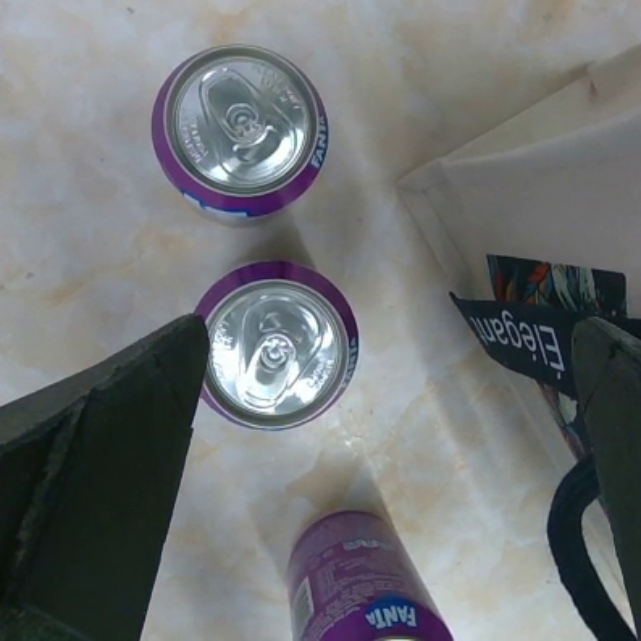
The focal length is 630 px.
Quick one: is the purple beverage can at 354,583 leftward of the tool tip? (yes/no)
Yes
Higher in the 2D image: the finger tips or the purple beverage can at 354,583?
The finger tips
